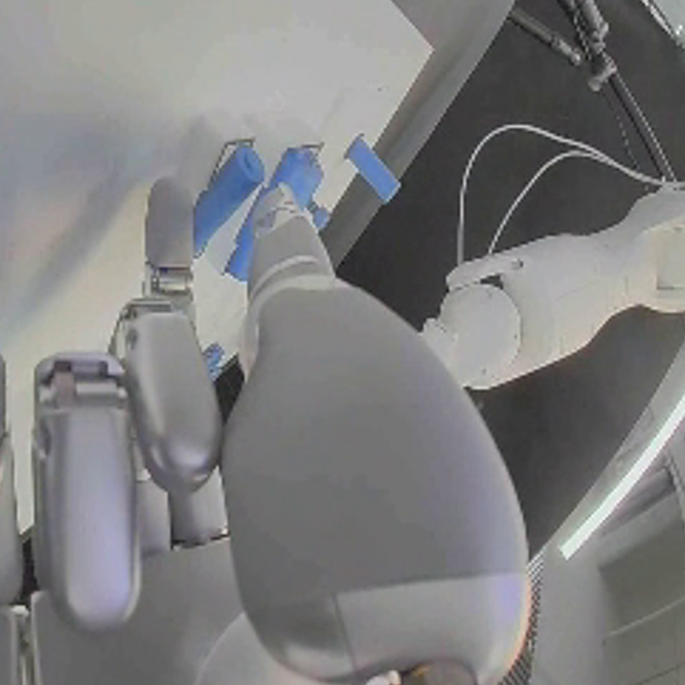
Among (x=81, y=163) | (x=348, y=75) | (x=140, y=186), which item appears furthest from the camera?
(x=348, y=75)

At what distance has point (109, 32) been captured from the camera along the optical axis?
0.066 meters

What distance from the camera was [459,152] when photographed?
2.334 feet

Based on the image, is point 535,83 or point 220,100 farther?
point 535,83

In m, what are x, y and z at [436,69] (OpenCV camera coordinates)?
(0.116, -0.234, 0.385)

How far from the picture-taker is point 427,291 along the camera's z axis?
2.675 ft

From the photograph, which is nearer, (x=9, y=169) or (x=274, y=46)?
(x=9, y=169)

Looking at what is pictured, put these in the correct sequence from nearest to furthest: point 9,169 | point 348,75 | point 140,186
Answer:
1. point 9,169
2. point 140,186
3. point 348,75

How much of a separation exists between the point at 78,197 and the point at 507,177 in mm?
765

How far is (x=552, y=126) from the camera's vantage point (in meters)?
0.650

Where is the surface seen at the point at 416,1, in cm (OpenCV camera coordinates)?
(5.9, -17.3, 21.4)

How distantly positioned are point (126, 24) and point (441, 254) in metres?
0.764

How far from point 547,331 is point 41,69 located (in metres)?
0.442

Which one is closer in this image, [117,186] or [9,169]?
[9,169]

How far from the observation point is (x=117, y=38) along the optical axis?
0.226 ft

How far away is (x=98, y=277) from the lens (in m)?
0.124

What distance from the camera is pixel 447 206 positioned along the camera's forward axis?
751mm

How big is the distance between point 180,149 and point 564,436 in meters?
1.215

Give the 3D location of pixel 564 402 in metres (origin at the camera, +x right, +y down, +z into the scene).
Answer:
(0.639, 0.137, 1.034)

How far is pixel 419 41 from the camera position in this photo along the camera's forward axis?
0.268 m

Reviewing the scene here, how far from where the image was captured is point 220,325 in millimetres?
323

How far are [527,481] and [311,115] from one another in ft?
3.912

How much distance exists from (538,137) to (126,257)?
0.771m
